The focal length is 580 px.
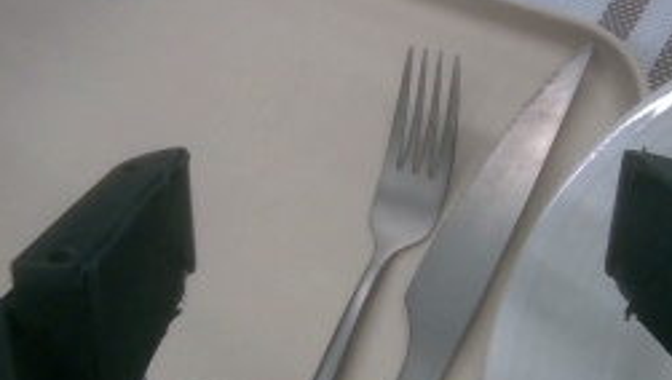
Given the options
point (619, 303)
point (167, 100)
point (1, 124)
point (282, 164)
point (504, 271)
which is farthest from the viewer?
point (1, 124)

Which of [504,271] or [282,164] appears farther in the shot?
[282,164]

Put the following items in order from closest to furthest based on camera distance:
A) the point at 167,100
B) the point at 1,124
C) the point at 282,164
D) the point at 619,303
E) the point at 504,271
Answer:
the point at 619,303 → the point at 504,271 → the point at 282,164 → the point at 167,100 → the point at 1,124

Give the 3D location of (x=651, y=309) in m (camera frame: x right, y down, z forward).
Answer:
(0.048, 0.018, 0.089)

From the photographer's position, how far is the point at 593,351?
5.33 inches

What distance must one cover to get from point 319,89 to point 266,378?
0.342 ft

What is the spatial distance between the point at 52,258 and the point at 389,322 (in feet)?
0.421

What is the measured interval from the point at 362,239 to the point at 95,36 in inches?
7.03

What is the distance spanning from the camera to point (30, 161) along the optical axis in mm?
269

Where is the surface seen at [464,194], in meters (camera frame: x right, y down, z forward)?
(0.040, 0.001, 0.182)

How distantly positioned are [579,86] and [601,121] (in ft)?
0.045

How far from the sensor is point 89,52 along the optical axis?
278 mm

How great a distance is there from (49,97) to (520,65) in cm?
21.8

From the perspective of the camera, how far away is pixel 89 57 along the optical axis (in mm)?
277

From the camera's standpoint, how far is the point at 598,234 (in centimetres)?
14.0

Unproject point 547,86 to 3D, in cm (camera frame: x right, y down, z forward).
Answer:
(6.8, -3.3, 18.3)

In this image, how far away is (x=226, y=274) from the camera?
0.211 m

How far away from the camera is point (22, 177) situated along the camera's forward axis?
26.7 cm

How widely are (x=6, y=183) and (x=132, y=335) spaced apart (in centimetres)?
23.0

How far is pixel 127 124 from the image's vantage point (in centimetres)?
25.3

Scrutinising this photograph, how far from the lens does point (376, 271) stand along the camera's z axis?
18.8cm

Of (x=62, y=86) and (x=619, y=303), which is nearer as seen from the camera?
(x=619, y=303)
